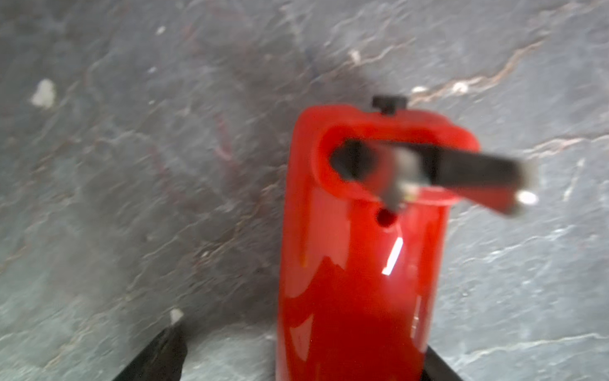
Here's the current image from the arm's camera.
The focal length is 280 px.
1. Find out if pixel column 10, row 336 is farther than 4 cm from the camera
Yes
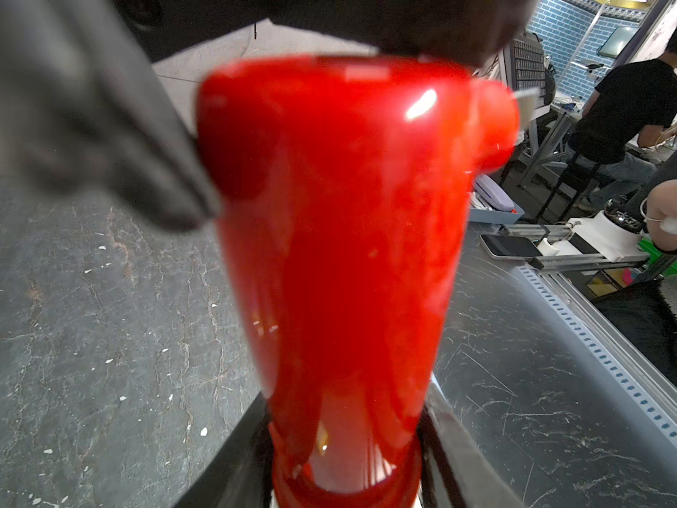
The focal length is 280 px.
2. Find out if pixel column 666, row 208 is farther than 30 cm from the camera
Yes
